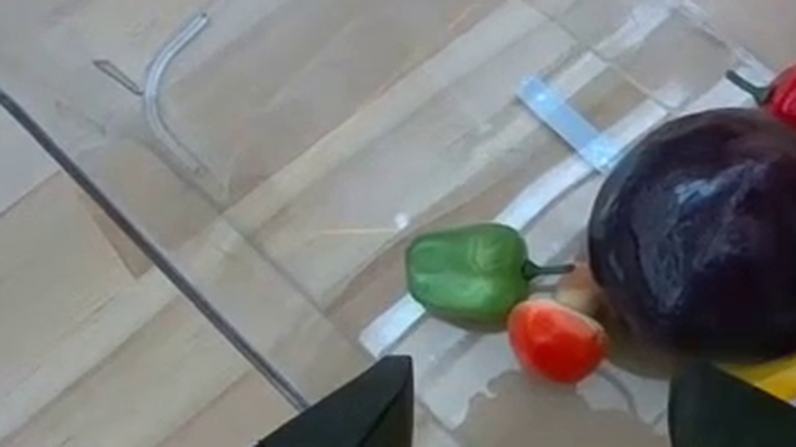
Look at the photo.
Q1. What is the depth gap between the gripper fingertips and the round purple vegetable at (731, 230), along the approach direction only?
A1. 62 mm

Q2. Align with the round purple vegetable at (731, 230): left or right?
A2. right

